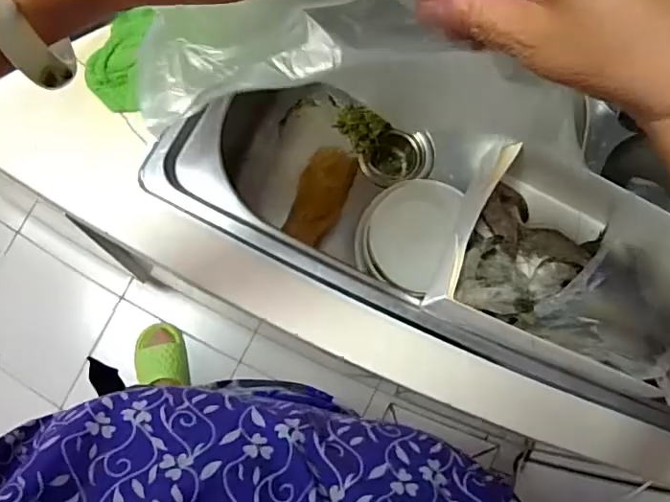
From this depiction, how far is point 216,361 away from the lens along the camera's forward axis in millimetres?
1254

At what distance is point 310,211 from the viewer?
733mm

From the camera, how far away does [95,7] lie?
0.159 meters

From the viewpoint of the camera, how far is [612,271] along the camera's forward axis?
20.21 inches

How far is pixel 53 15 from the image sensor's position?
0.505 ft

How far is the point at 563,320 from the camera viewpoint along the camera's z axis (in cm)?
49.2
